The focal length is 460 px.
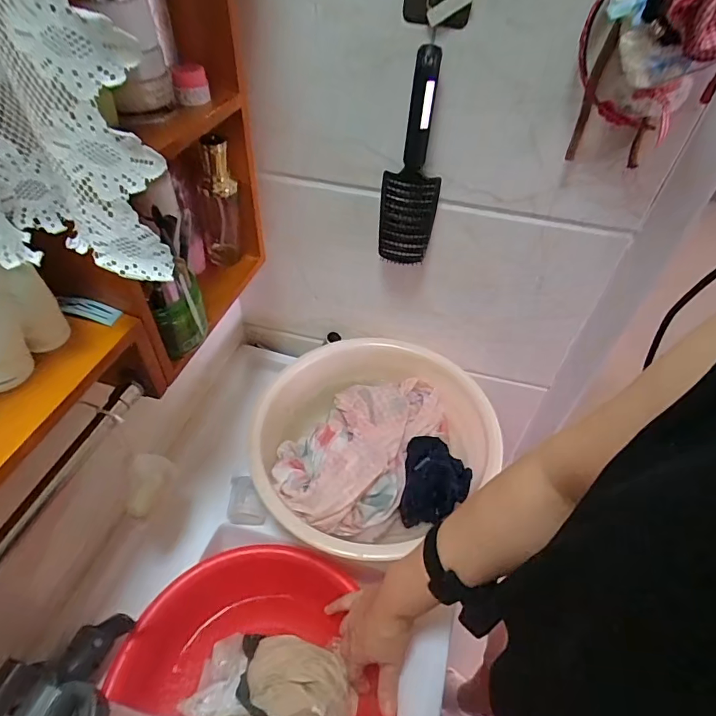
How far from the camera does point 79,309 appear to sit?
15.76 inches

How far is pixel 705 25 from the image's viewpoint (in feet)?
1.164

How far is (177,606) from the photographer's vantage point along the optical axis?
58.0cm

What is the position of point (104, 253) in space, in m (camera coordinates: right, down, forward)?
(-0.163, -0.067, 0.292)

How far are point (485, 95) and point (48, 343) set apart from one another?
0.495m

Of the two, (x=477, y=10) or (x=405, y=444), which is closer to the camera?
(x=477, y=10)

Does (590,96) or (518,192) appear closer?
(590,96)

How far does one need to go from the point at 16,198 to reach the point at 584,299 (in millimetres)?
639

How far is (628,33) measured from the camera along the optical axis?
395 mm

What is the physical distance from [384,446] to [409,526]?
0.393ft

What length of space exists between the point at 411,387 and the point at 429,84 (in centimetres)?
45.1

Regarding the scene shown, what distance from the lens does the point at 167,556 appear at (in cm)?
64.7

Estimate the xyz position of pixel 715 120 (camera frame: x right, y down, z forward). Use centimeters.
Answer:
(35.5, -23.6, 45.3)

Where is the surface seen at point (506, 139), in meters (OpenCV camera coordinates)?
(0.173, -0.254, 0.531)

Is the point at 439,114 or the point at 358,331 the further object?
the point at 358,331

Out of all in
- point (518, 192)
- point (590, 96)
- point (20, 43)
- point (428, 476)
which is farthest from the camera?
point (428, 476)

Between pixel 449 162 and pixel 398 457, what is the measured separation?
419 mm

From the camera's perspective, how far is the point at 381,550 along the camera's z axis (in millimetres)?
547

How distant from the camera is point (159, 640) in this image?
0.570 m

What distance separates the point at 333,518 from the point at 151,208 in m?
0.421

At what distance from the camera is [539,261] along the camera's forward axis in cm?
61.6

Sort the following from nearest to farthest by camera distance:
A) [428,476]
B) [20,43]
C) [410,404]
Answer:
[20,43]
[428,476]
[410,404]

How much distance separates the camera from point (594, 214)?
1.861 ft
